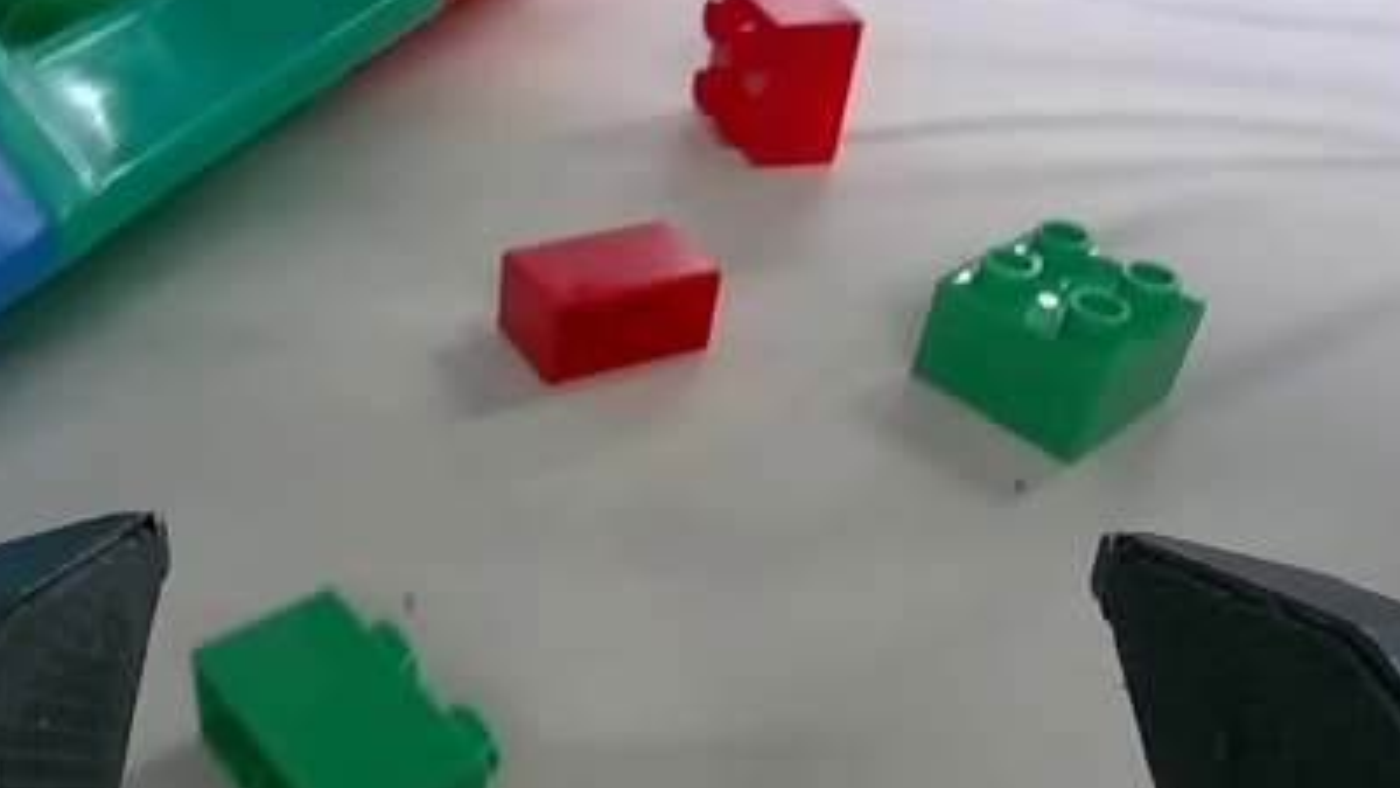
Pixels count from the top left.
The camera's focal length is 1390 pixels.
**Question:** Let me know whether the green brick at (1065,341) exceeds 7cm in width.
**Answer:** No.

